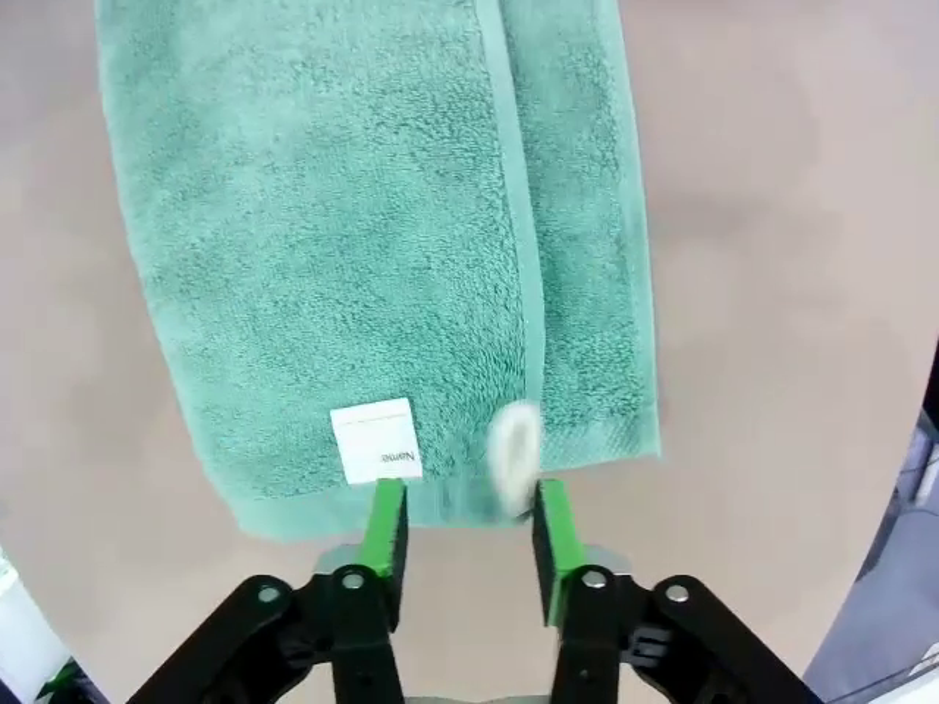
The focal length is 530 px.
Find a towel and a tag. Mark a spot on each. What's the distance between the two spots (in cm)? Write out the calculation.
Towel: at (339, 236), depth ≈ 18.3 cm
Tag: at (377, 439), depth ≈ 21.4 cm
Difference in the image plane ≈ 7.7 cm
Depth difference = 21.4 − 18.3 = 3.1 cm
Total distance = √(difference in the image plane² + depth difference²) = √(7.7² + 3.1²) = 8.3 cm
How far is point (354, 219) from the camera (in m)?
0.18
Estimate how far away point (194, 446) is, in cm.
21.9
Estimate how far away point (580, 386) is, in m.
0.20
